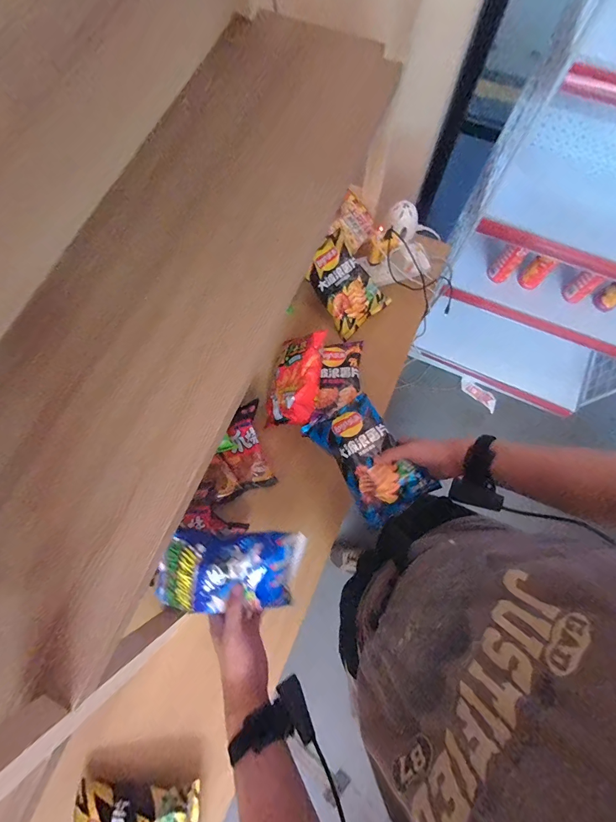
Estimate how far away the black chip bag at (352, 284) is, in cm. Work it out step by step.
Edges: (318, 248), (367, 320)
Physical span ~ 19.1 cm
Span in pixels = sqrt((367 - 318)**2 + (320 - 248)**2) = 87 px
Focal length ~ 360 px
Distance from the camera = focal length * physical span / span in pixels = 360 * 19.1 / 87 = 79.0 cm
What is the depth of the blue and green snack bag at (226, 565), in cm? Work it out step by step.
Edges: (155, 571), (296, 574)
Physical span ~ 20.2 cm
Span in pixels = sqrt((296 - 155)**2 + (574 - 571)**2) = 141 px
Distance from the camera = focal length * physical span / span in pixels = 360 * 20.2 / 141 = 51.6 cm
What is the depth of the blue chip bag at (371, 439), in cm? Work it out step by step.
Edges: (335, 411), (406, 508)
Physical span ~ 20.0 cm
Span in pixels = sqrt((406 - 335)**2 + (508 - 411)**2) = 120 px
Distance from the camera = focal length * physical span / span in pixels = 360 * 20.0 / 120 = 60.0 cm
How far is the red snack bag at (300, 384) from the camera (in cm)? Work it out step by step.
Edges: (315, 331), (301, 426)
Physical span ~ 19.0 cm
Span in pixels = sqrt((315 - 301)**2 + (426 - 331)**2) = 96 px
Distance from the camera = focal length * physical span / span in pixels = 360 * 19.0 / 96 = 71.2 cm
